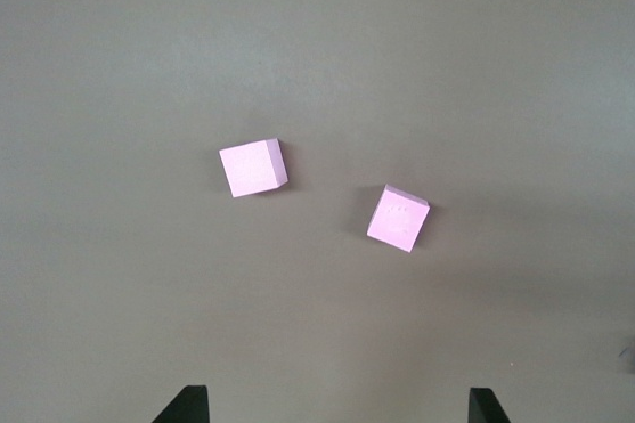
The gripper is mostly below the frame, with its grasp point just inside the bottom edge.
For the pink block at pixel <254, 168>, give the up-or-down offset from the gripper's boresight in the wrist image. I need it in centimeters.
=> up 12.5 cm
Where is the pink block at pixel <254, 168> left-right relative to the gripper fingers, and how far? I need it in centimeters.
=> left 12.8 cm
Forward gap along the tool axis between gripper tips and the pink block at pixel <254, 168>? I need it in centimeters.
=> 39.4 cm
